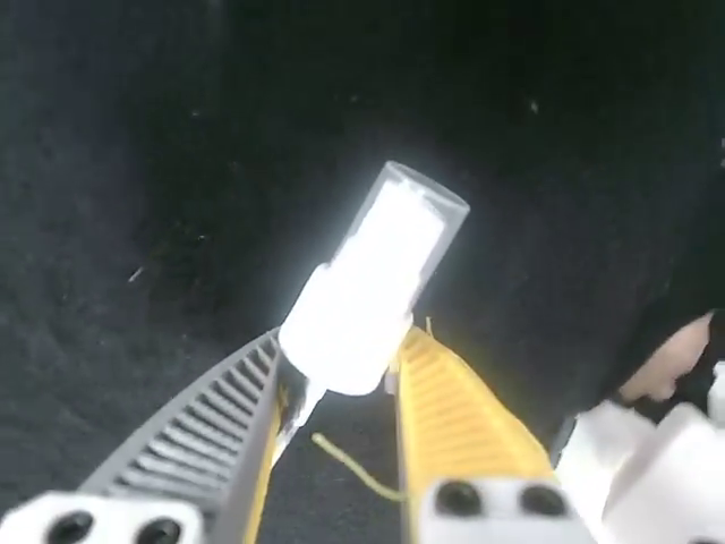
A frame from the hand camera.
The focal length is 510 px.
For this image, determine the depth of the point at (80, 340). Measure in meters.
0.129 m
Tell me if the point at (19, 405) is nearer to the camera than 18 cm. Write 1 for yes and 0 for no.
1
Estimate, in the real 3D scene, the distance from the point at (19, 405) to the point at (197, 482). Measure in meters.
0.079 m
